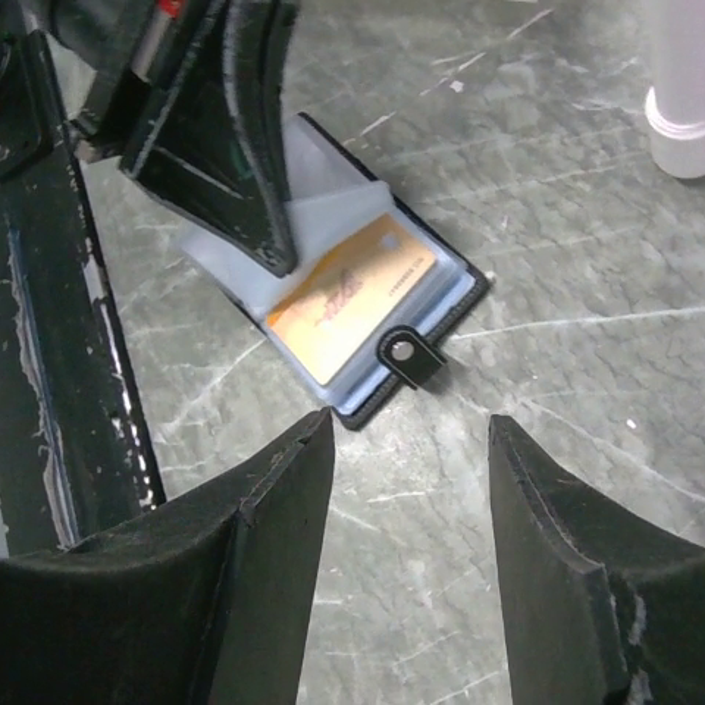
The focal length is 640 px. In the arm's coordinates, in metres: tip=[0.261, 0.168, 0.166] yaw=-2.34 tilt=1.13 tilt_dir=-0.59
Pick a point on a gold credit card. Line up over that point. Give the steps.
Gold credit card: at (326, 319)
Going straight down, the gripper lands at: (545, 461)
Gap right in the image ≈ -0.103 m
Gap up in the image ≈ 0.072 m
Image right, in the arm's axes = (cos(yaw), sin(yaw)) = (cos(-2.34), sin(-2.34)) = (-0.696, -0.718)
Image up, in the arm's axes = (-sin(yaw), cos(yaw)) = (0.718, -0.696)
Move = gap right × image right + gap up × image up = -0.103 × (-0.696, -0.718) + 0.072 × (0.718, -0.696) = (0.123, 0.024) m
Target = tip + move = (0.261, 0.168) + (0.123, 0.024) = (0.384, 0.192) m
Length of the move = √(0.123² + 0.024²) = 0.125 m
Lined up before the move (within 0.02 m)? 0.125 ≥ 0.02, so no
